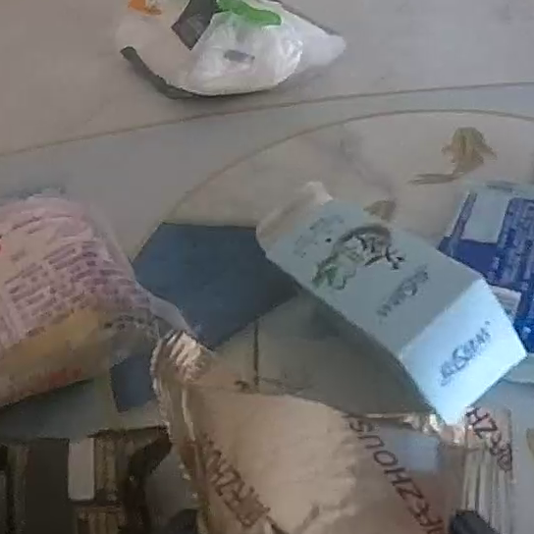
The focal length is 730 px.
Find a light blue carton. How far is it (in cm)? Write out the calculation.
Pixel: (423, 306)
Edges: (356, 328), (432, 246)
Size in pixels = sqrt((432 - 356)^2 + (328 - 246)^2) = 112 px
Real size ≈ 3.0 cm
Distance from the camera = focal length * real size / size in pixels = 730 * 3.0 / 112 = 19.6 cm
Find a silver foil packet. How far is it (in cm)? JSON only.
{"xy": [325, 509], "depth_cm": 13.1}
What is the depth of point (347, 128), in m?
0.32
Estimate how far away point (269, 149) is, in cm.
31.4
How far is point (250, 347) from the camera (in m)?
0.24
